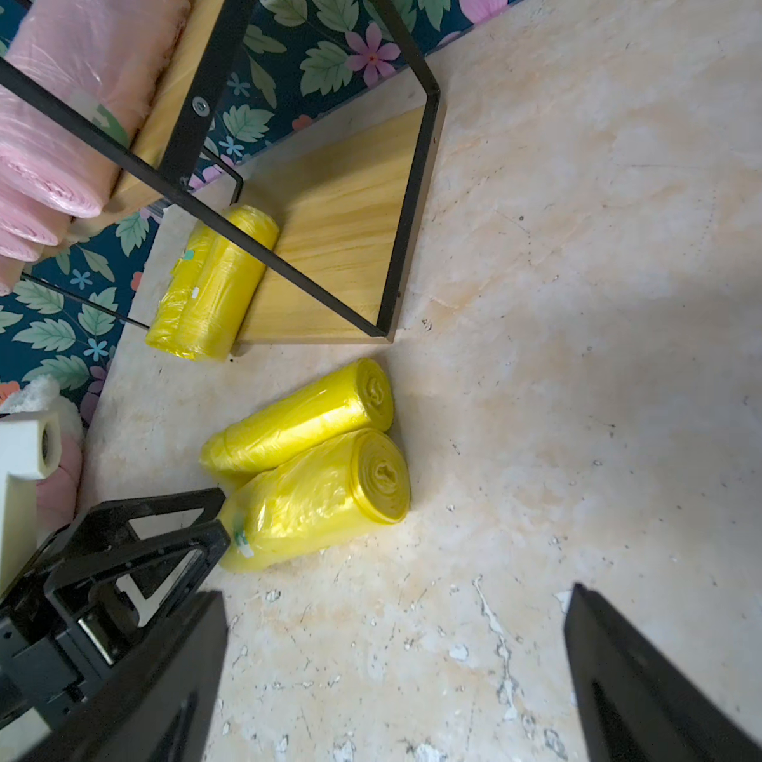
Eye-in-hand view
Should the hand be moved left or right to match up with the shelved yellow roll at column 187, row 268?
Answer: left
